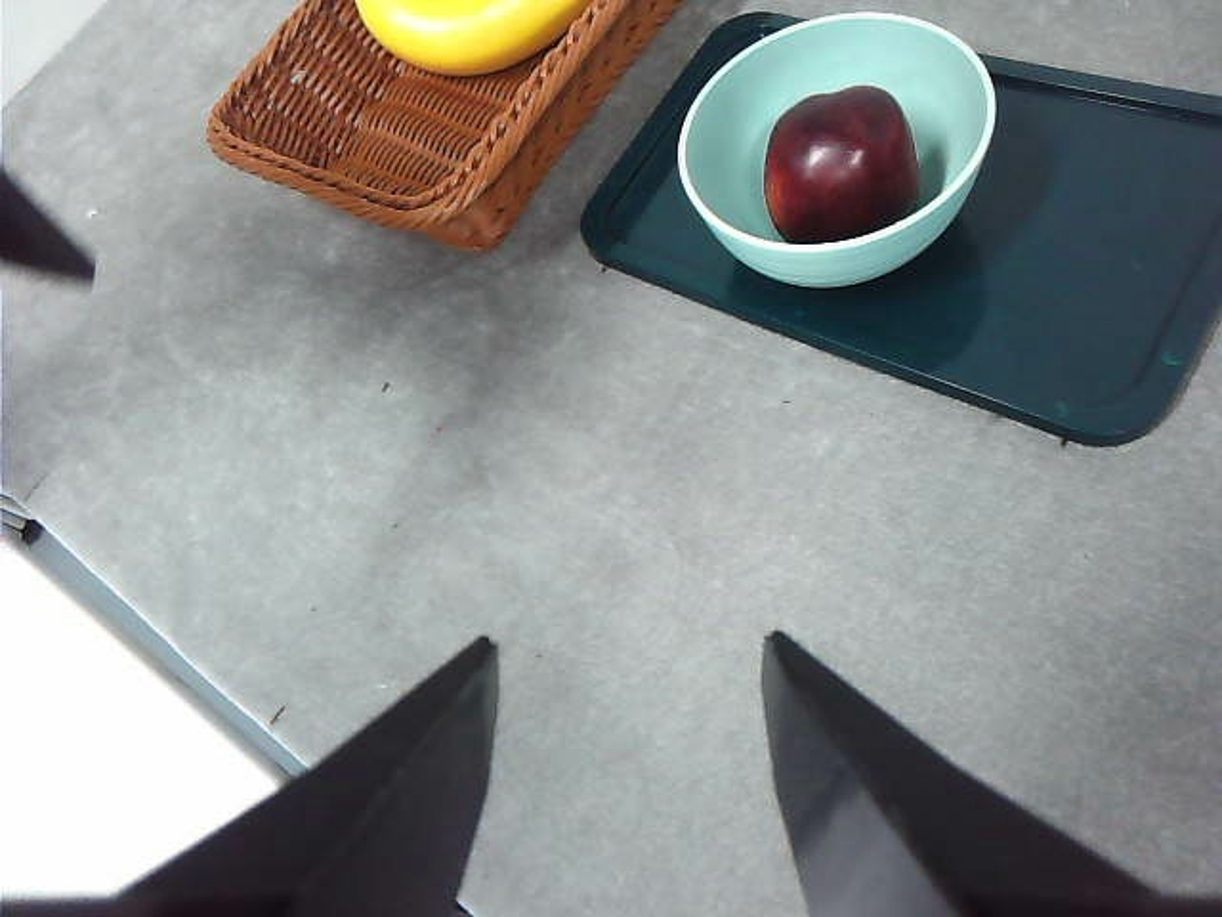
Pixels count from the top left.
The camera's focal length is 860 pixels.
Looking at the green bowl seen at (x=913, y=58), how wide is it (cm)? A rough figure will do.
Approximately 12 cm.
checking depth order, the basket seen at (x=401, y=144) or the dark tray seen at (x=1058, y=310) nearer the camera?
The dark tray sits closer.
